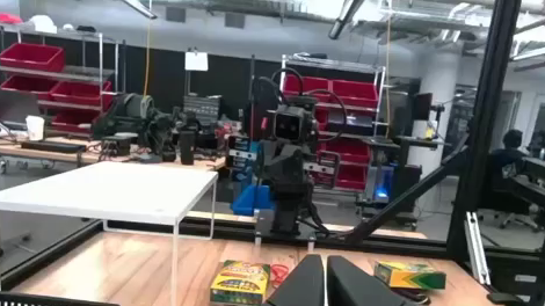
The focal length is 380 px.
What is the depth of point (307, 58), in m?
3.906
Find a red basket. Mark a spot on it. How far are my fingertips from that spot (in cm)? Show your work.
Where the fingertips would meet: pixel (326, 275), depth ≈ 11.0 cm
Red basket: pixel (24, 56), depth ≈ 346.2 cm
Forward = object depth − fingertip depth = 346.2 − 11.0 = 335.2 cm
Right of the fingertips ≈ -249.7 cm
Down from the fingertips ≈ -145.1 cm
Straight-line distance = √(forward² + right² + down²) = √(335.2² + (-249.7)² + (-145.1)²) = 442.5 cm
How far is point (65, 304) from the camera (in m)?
0.381
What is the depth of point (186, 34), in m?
3.954
